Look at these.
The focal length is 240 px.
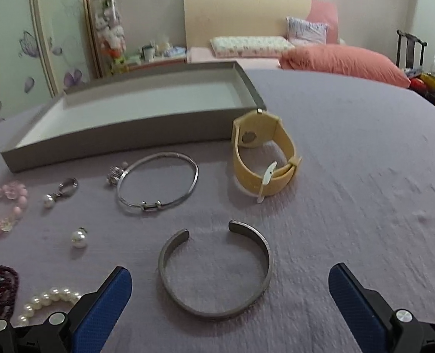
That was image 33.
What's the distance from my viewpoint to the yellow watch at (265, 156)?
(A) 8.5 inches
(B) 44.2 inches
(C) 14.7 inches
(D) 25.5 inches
A
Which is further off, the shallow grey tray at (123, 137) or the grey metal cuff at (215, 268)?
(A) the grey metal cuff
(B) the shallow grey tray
B
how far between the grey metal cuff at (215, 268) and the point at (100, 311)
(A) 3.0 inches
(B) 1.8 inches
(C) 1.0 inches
A
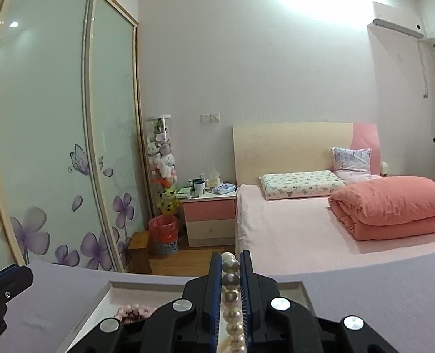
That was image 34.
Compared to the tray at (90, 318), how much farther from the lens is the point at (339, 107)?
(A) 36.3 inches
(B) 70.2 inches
B
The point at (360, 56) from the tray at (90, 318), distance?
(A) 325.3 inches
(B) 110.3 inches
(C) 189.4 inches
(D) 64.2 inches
B
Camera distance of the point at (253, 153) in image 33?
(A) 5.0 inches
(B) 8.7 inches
B
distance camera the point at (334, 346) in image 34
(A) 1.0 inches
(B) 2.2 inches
B
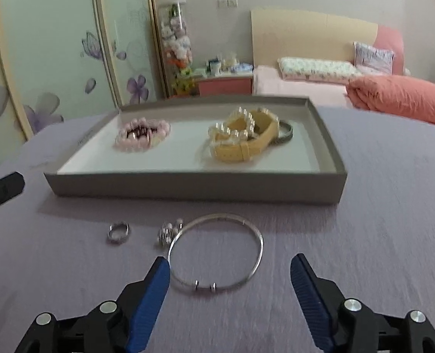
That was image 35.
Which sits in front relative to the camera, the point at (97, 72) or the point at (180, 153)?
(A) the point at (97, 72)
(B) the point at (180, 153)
B
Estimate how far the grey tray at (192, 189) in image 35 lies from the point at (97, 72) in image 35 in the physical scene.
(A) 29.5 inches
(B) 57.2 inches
B
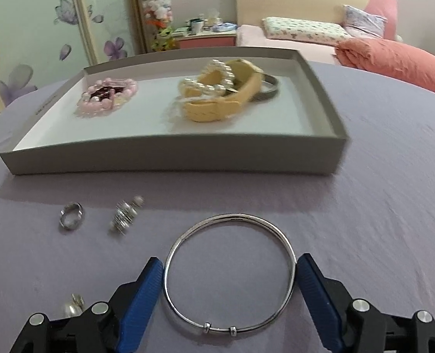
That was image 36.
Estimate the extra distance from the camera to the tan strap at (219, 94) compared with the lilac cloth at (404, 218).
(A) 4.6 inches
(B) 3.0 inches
B
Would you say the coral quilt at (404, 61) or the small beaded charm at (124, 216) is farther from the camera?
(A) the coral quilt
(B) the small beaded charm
A
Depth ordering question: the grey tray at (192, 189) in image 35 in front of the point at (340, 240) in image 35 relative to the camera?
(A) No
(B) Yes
A
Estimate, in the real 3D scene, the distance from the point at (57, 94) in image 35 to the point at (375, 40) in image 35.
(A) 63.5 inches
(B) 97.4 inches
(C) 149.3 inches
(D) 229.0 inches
B
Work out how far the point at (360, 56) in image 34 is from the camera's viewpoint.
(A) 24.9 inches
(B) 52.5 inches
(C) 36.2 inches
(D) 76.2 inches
D
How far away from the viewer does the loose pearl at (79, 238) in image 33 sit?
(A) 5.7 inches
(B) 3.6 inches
A
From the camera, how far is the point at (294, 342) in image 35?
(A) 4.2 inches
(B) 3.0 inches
A
